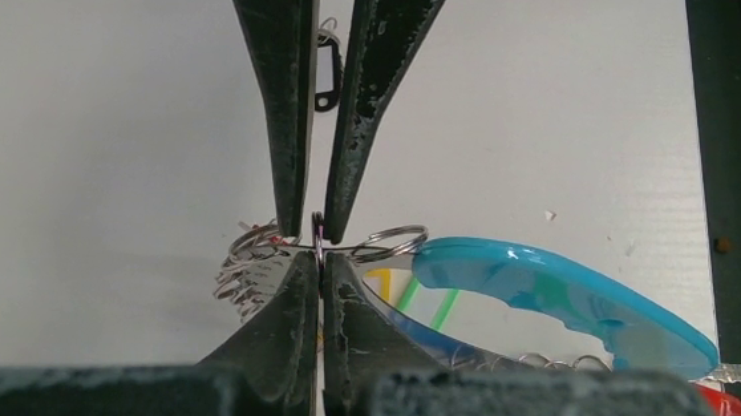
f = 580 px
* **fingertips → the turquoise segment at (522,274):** 50 mm
